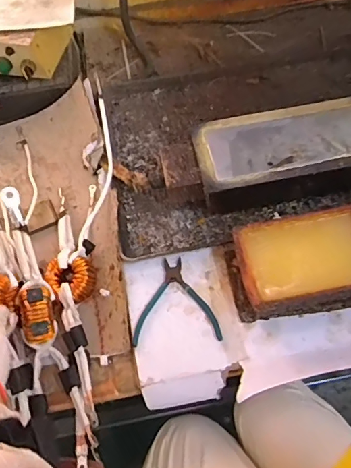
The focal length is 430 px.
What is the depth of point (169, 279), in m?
0.64
